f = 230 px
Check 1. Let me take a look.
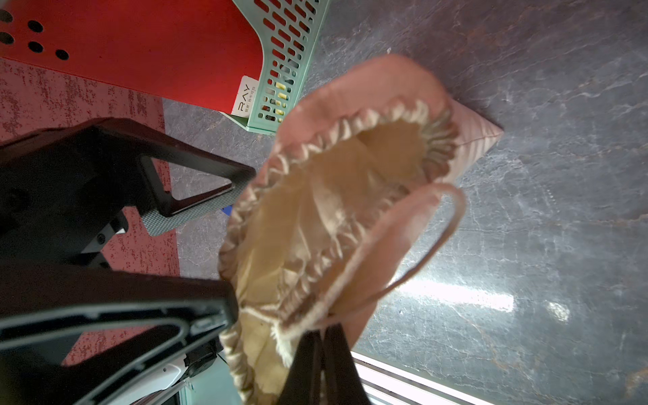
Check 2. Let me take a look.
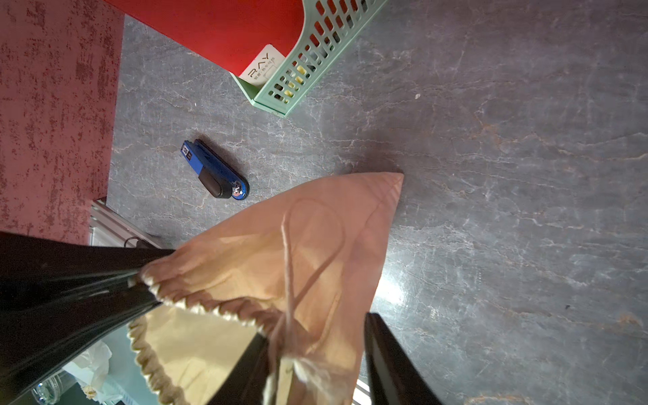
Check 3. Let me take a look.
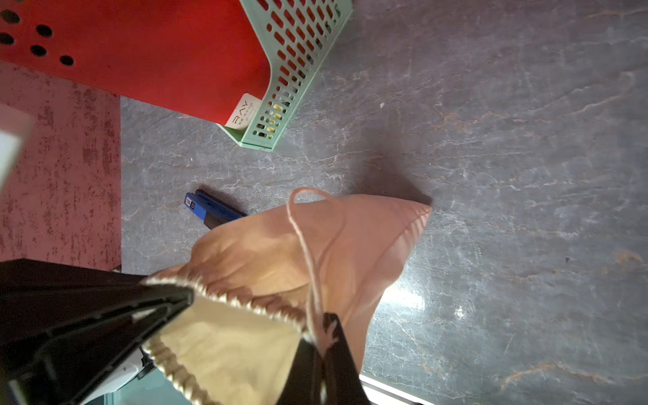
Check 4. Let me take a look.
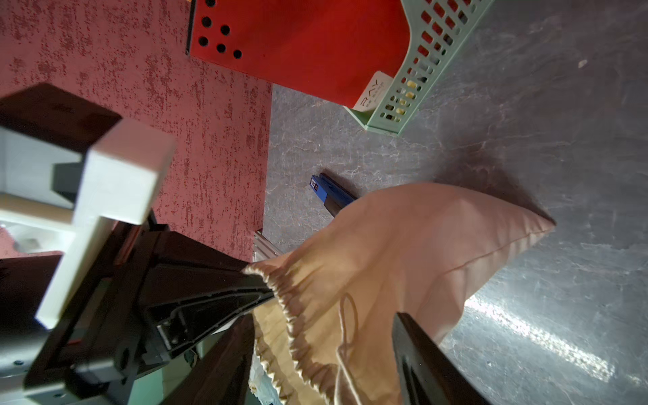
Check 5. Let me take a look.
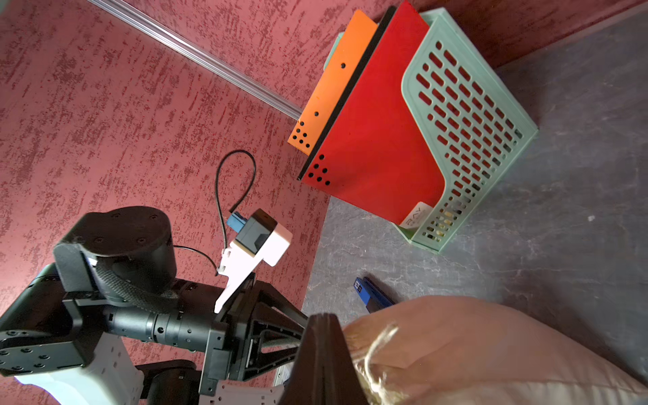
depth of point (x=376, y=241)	0.601 meters
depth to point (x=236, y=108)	0.763 meters
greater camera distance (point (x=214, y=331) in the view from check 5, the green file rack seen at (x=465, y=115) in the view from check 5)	The green file rack seen at (x=465, y=115) in the view from check 5
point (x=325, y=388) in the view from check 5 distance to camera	0.062 meters
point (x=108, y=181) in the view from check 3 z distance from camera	0.624 meters
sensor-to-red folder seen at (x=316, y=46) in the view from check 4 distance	0.241 meters
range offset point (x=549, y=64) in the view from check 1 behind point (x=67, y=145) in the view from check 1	0.128 meters
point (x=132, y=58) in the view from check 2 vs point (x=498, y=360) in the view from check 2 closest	Point (x=498, y=360) in the view from check 2
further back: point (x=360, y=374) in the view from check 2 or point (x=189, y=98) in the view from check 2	Point (x=189, y=98) in the view from check 2
